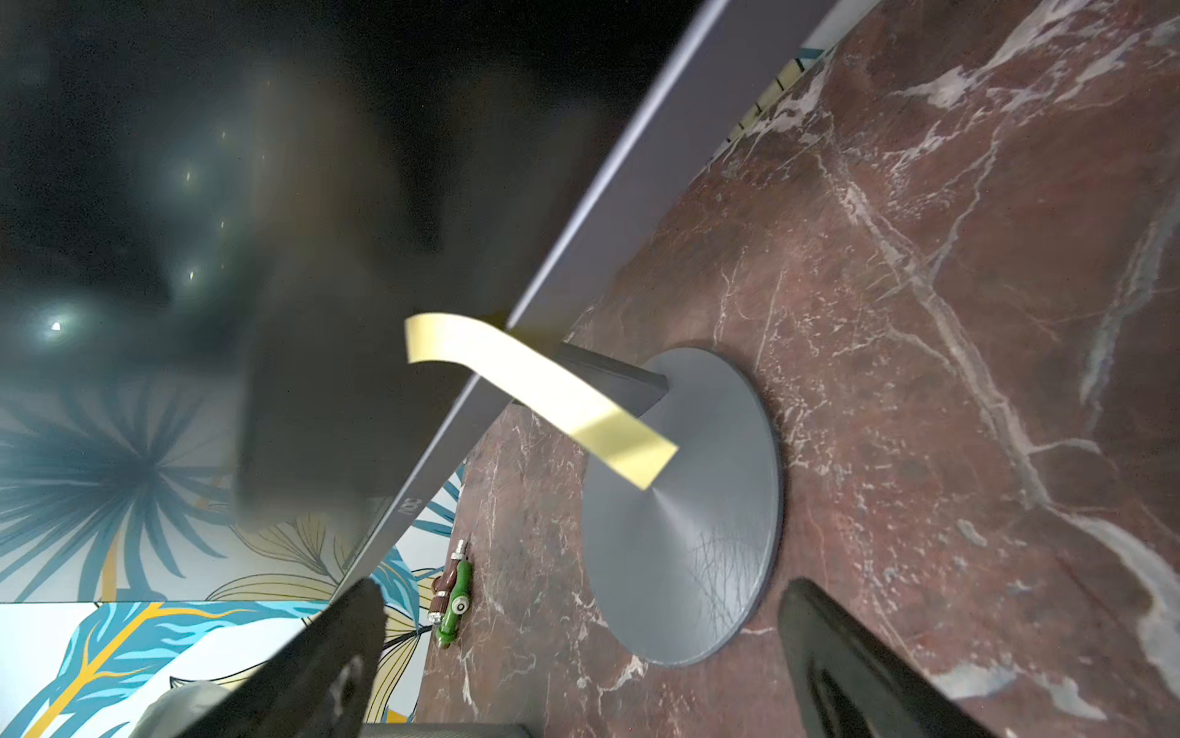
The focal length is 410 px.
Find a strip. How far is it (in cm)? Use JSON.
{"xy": [444, 336], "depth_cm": 11.2}
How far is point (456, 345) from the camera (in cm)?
11.4
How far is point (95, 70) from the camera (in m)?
0.061
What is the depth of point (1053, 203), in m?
0.162
